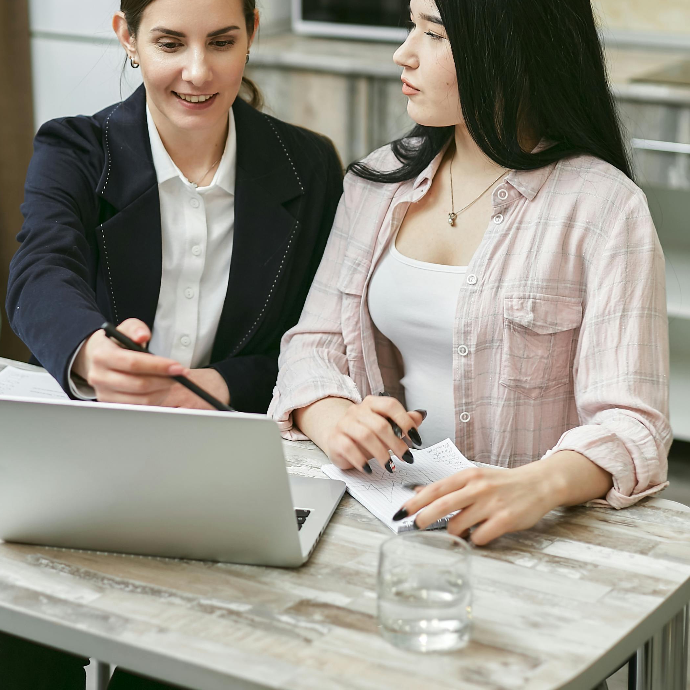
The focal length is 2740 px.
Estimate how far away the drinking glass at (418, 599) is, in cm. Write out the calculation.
Endpoints: (423, 531), (423, 652)
Actual span ≈ 11.2 cm
Span in the image = 652 - 531 = 121 px
Distance = focal length × actual span / span in the image = 2740 × 11.2 / 121 = 253.6 cm
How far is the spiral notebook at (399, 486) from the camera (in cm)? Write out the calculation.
Endpoints: (448, 439), (373, 515)
Actual span ≈ 11.0 cm
Span in the image = √((448 - 373)² + (515 - 439)²) = 107 px
Distance = focal length × actual span / span in the image = 2740 × 11.0 / 107 = 281.7 cm
